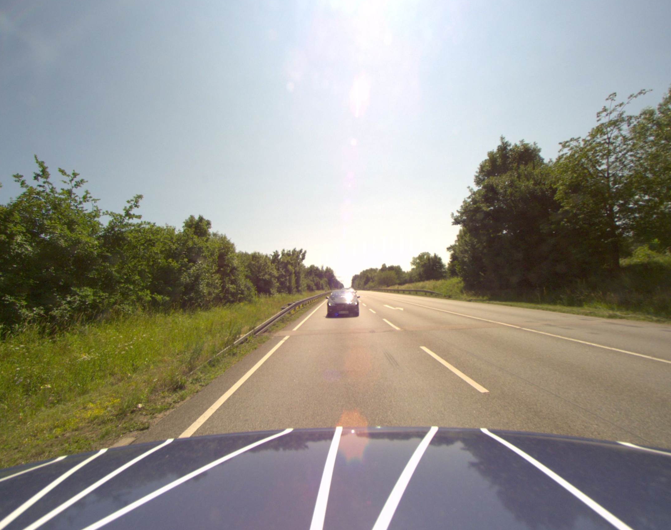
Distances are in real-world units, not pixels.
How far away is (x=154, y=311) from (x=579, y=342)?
45.8 ft

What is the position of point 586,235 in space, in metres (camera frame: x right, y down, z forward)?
(14.25, -1.65, 15.95)

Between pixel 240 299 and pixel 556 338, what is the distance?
1755 centimetres

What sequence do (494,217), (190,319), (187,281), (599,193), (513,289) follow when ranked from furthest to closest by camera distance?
(494,217) → (513,289) → (599,193) → (187,281) → (190,319)

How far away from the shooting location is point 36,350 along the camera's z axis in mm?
5653

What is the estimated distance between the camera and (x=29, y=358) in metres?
5.64

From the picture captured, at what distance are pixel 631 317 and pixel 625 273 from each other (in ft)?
22.1

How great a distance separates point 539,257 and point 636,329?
1201 centimetres

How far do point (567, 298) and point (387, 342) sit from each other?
12.4 metres

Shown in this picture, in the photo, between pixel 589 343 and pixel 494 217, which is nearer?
pixel 589 343

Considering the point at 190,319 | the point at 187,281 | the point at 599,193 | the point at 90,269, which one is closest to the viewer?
the point at 90,269

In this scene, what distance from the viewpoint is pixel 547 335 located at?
788 cm

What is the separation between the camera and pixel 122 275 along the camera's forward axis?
30.4 ft

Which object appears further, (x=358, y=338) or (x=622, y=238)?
(x=622, y=238)

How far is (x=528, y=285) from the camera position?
20.4m

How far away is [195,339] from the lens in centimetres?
842

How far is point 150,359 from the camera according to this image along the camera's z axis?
7041 mm

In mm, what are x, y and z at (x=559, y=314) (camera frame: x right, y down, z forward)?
(10146, 2245, 12462)

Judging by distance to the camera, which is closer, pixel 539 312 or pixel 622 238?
pixel 539 312

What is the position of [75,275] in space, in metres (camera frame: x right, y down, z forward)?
(-8.36, 0.37, 9.20)

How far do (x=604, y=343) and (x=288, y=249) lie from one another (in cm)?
4076

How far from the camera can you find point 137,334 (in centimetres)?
775

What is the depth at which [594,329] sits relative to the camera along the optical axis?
8470 mm
